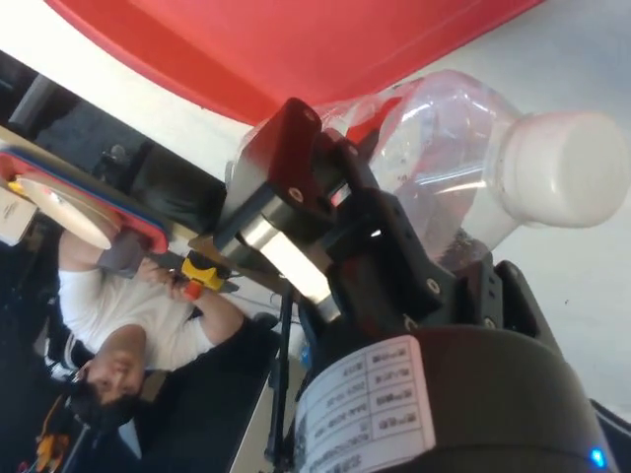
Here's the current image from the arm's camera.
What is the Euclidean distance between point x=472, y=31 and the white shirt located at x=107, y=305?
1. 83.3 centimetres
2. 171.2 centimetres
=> 2. 171.2 centimetres
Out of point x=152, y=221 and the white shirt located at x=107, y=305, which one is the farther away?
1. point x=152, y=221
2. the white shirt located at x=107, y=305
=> 2. the white shirt located at x=107, y=305
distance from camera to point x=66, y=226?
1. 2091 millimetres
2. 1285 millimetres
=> 2. 1285 millimetres
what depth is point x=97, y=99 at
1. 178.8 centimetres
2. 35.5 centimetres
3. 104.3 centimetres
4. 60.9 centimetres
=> 4. 60.9 centimetres
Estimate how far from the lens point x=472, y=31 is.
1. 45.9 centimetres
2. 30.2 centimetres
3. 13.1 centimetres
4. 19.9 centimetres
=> 2. 30.2 centimetres
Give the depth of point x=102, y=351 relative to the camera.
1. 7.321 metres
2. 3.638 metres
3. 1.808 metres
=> 3. 1.808 metres
